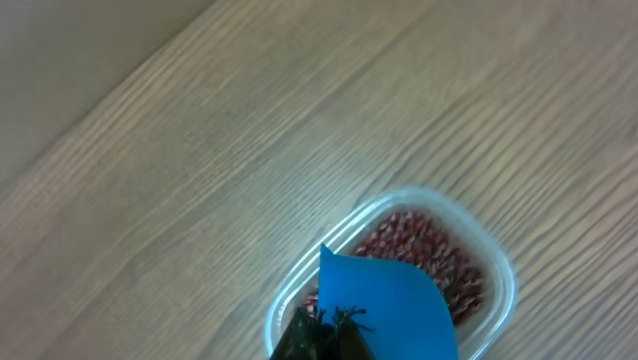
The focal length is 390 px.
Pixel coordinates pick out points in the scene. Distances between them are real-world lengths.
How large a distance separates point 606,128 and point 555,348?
0.610ft

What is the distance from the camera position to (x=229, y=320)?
1.072 feet

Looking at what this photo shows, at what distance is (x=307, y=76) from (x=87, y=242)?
0.260 meters

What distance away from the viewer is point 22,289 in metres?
0.365

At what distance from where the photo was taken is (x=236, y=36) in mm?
398

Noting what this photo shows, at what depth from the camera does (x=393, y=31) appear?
37.1 centimetres

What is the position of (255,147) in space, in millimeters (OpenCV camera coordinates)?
(-59, -30, 364)

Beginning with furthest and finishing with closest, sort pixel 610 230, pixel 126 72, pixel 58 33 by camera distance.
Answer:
1. pixel 126 72
2. pixel 58 33
3. pixel 610 230

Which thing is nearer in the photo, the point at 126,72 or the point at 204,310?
the point at 204,310

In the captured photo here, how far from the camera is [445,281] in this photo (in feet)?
0.868

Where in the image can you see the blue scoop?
(395, 326)

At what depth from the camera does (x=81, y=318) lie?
348 millimetres

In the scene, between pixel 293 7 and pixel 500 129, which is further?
pixel 293 7

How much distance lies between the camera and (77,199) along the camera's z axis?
38.0cm

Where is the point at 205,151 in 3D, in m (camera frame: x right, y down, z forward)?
(-0.107, -0.026, 0.371)

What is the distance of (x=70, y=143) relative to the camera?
1.305ft

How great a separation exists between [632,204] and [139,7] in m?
0.457

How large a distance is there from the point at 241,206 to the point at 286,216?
0.043m

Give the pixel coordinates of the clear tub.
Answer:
(496, 277)
